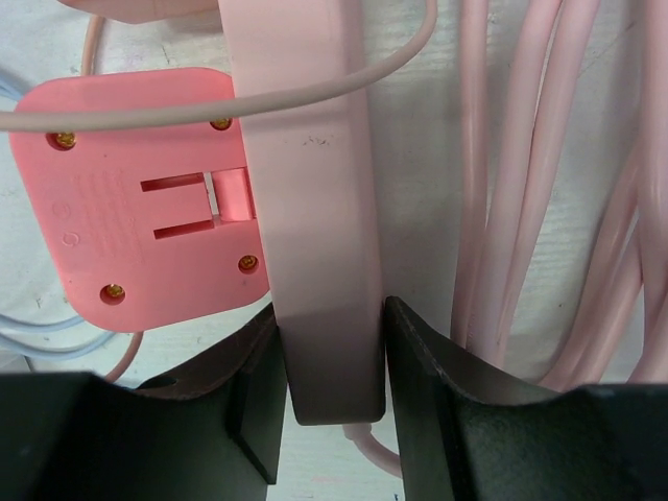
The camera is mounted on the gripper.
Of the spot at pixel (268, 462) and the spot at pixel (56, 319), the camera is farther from the spot at pixel (56, 319).
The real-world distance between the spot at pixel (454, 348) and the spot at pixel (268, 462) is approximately 5.4 cm.
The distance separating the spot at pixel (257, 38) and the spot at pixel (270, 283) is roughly 6.0 cm.
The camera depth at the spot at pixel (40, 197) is 9.8 cm.
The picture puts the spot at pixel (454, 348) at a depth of 9.5 cm.
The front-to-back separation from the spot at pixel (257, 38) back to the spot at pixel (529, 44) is 2.4 cm.
